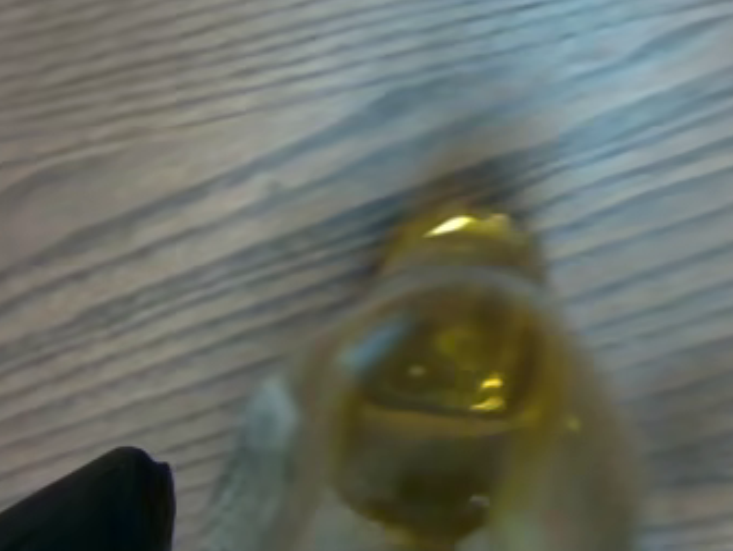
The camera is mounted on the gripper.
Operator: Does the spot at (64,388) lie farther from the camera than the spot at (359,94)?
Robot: Yes
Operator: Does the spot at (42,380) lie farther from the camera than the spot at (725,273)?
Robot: Yes
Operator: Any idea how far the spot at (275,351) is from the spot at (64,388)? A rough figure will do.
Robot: 6 cm
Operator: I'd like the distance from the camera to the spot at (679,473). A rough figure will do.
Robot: 19 cm
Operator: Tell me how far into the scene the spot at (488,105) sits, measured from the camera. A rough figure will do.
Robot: 18 cm
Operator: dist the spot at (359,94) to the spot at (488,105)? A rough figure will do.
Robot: 3 cm
